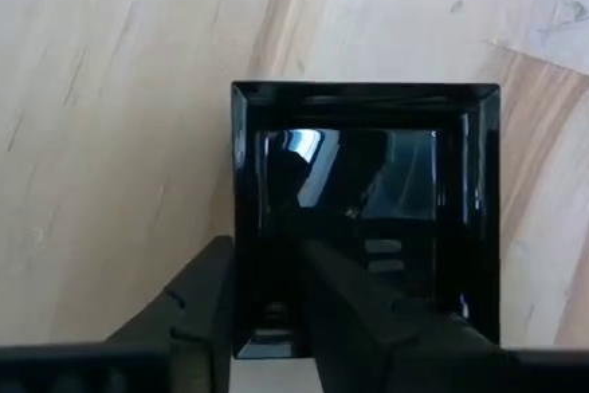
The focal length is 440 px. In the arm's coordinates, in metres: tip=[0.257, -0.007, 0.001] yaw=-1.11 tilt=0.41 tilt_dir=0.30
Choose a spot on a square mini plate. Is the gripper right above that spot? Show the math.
Square mini plate: at (364, 192)
Going straight down, the gripper lands at: (273, 258)
Error right in the picture ~ 0.019 m
Error up in the picture ~ 0.016 m
Picture right, in the arm's axes = (cos(yaw), sin(yaw)) = (cos(-1.11), sin(-1.11)) = (0.445, -0.896)
Picture up, in the arm's axes = (-sin(yaw), cos(yaw)) = (0.896, 0.445)
Move = error right * picture right + error up * picture up = 0.019 * (0.445, -0.896) + 0.016 * (0.896, 0.445) = (0.023, -0.010) m
Target = tip + move = (0.257, -0.007) + (0.023, -0.010) = (0.280, -0.017) m
Distance to move = sqrt(0.023**2 + (-0.010)**2) = 0.025 m
Lined up (within 0.02 m)? 0.025 >= 0.02, so no
